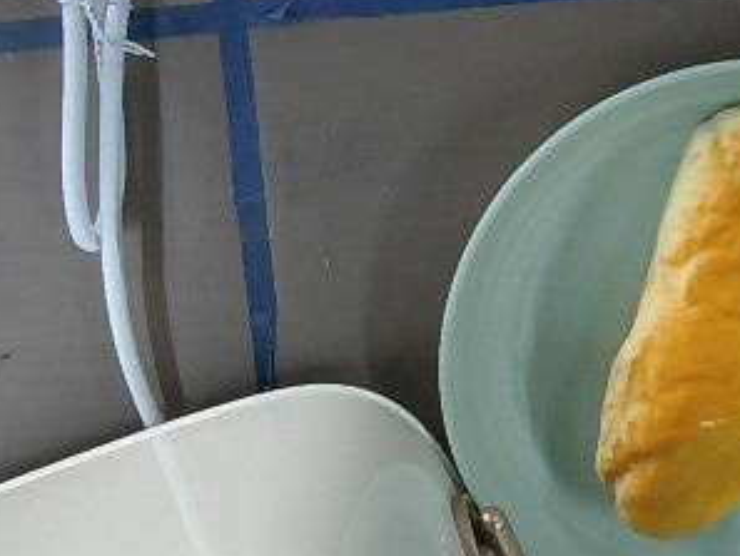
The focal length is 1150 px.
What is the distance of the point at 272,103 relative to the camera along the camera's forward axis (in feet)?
1.269

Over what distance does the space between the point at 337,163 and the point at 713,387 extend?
14.3cm

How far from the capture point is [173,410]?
415mm

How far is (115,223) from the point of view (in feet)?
1.257

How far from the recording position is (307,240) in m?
0.397

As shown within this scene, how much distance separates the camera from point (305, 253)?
1.306ft

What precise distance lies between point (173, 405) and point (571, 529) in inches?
5.83

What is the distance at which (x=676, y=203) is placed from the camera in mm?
357

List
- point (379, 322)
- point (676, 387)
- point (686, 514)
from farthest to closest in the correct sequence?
point (379, 322) → point (686, 514) → point (676, 387)

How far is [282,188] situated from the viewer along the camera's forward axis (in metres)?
0.393

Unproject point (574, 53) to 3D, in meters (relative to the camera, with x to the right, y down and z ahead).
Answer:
(0.067, -0.074, 0.375)

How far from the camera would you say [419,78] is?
0.381 m

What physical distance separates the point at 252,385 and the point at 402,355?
0.054 meters

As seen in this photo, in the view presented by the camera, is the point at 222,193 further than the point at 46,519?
Yes

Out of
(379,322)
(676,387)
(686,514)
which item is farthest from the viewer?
(379,322)

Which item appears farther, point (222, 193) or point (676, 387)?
point (222, 193)

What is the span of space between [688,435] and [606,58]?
12.5 centimetres

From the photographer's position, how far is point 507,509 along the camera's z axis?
0.395m

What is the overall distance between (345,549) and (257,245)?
0.136 meters

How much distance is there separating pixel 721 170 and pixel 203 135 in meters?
0.170

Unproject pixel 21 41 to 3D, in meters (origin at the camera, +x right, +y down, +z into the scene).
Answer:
(-0.115, -0.078, 0.388)

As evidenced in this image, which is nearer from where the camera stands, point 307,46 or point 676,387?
point 676,387

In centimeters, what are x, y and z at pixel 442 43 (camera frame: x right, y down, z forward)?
(2.4, -7.7, 37.8)
